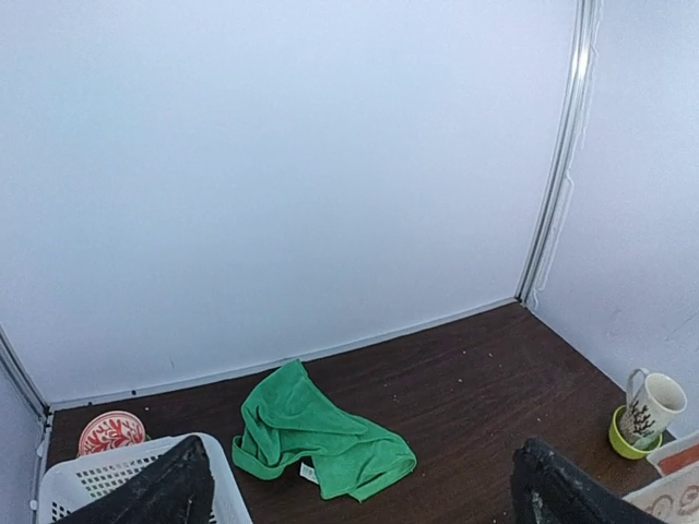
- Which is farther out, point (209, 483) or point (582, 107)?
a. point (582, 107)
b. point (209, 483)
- a. point (582, 107)
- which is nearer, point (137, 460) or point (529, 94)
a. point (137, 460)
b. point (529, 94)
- a. point (137, 460)
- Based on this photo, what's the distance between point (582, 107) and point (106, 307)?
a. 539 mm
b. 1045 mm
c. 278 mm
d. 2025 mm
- b. 1045 mm
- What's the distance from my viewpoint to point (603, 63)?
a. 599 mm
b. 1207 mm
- a. 599 mm
